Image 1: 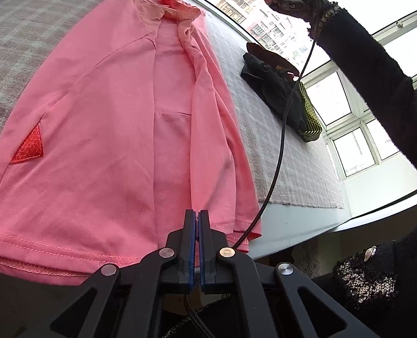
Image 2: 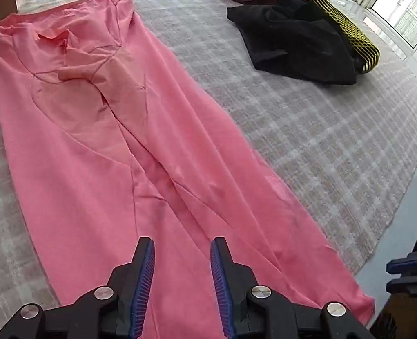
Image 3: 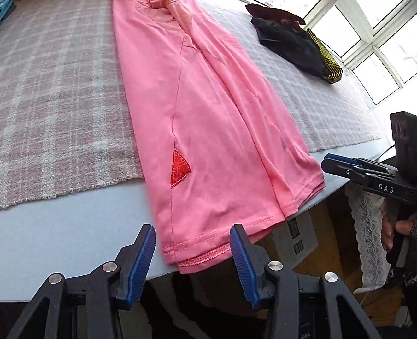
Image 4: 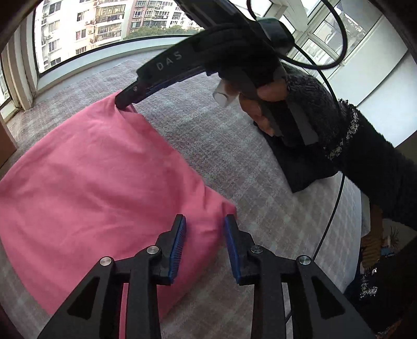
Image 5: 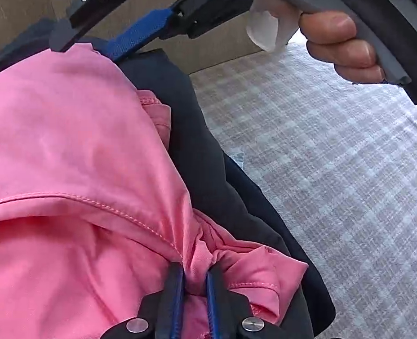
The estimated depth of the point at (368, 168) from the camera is 44.7 centimeters.
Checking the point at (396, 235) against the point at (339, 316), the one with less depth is the point at (339, 316).
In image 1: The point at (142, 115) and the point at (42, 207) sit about 10.7 centimeters from each other.
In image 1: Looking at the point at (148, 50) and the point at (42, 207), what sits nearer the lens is the point at (42, 207).
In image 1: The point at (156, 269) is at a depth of 6.5 centimeters.
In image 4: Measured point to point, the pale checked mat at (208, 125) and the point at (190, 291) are 20.5 centimeters apart.
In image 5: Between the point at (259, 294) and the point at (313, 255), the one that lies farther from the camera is the point at (313, 255).
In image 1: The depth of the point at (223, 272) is 7.0 centimeters.
